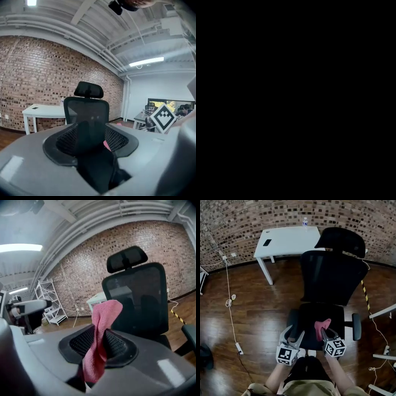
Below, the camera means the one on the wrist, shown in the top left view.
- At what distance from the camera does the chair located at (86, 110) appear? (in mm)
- around 532 millimetres
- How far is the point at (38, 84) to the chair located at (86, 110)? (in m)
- around 1.176 metres
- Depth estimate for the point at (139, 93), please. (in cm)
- around 264.6 centimetres
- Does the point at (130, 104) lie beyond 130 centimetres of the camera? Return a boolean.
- true
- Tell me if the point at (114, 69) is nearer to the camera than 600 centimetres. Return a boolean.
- true
